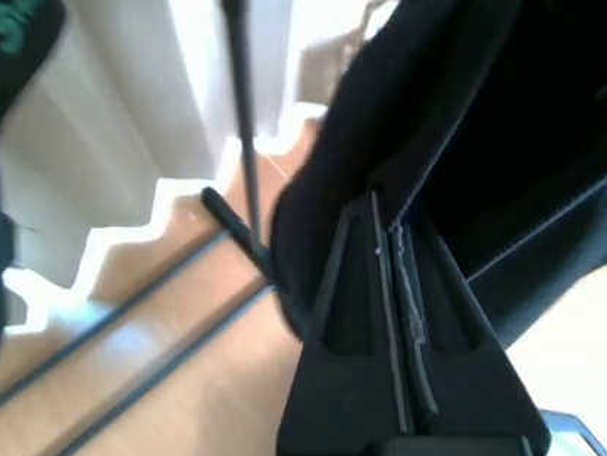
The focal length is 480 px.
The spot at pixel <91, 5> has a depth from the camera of 61 centimetres.
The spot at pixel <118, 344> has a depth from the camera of 105 centimetres.
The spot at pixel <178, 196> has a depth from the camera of 117 centimetres.
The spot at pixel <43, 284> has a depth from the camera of 101 centimetres.
